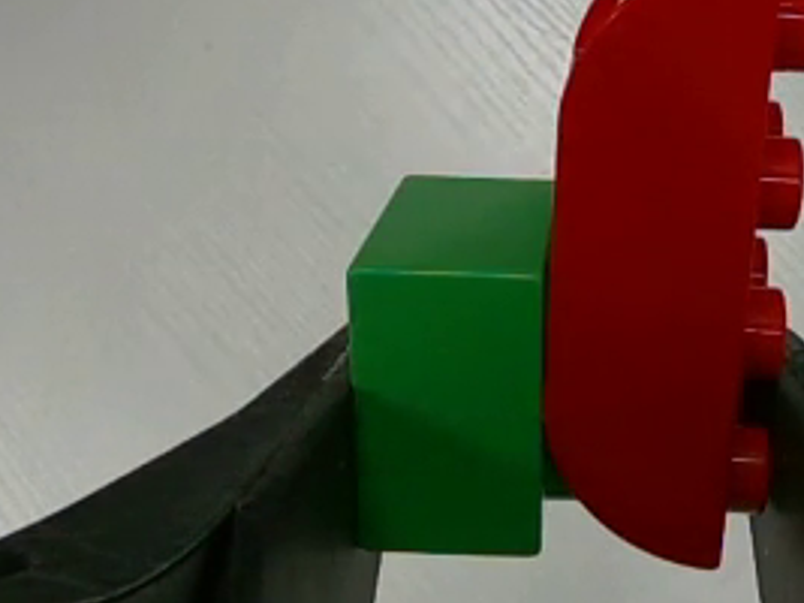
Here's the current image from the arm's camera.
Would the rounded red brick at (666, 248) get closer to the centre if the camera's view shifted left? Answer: No.
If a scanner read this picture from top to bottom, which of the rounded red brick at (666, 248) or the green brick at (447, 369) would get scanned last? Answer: The green brick.
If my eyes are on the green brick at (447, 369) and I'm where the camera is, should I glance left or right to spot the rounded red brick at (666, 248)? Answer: Right.
